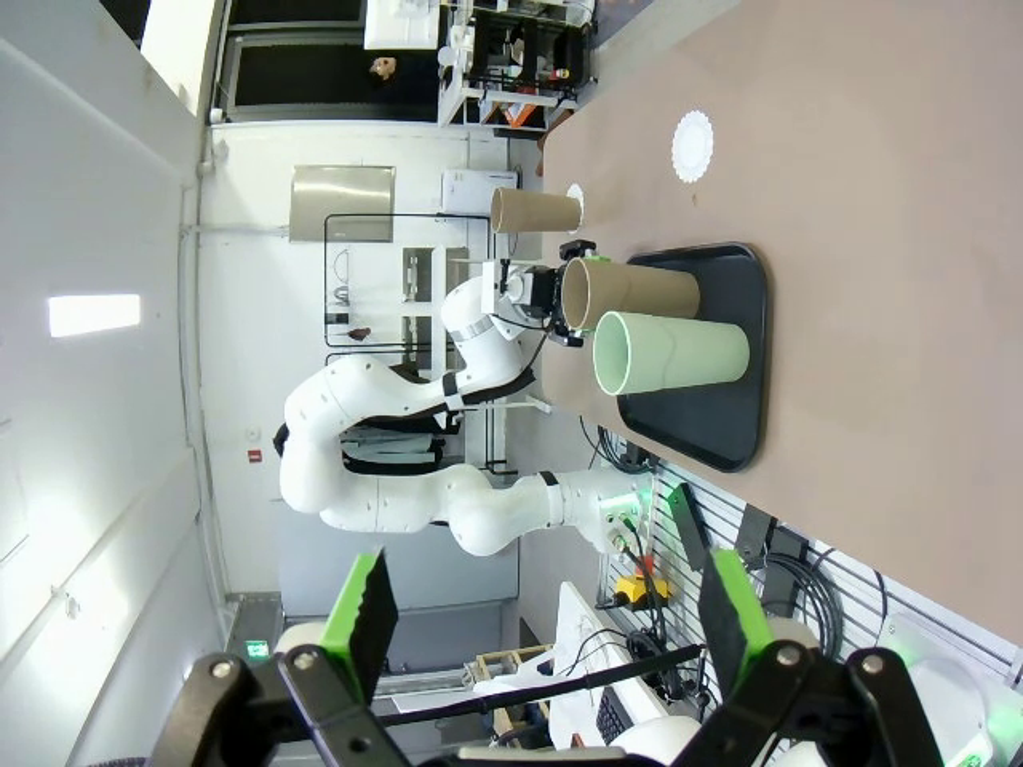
To grasp the cup near <644, 352>, the gripper must open about 0.07 metres.
The length of the cup near <644, 352> is about 0.18 metres.
From where the picture was taken, the cup near <644, 352> is about 0.55 metres away.
